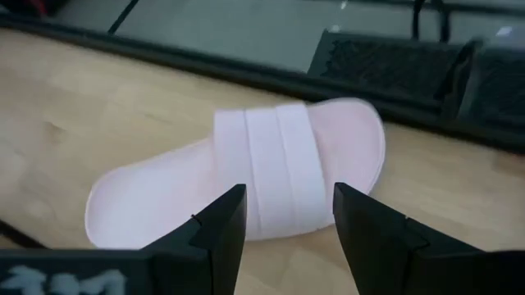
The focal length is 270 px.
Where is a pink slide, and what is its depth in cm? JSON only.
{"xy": [289, 148], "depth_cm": 17.8}
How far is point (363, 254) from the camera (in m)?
0.079
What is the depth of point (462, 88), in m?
0.201
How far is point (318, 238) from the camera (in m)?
0.208
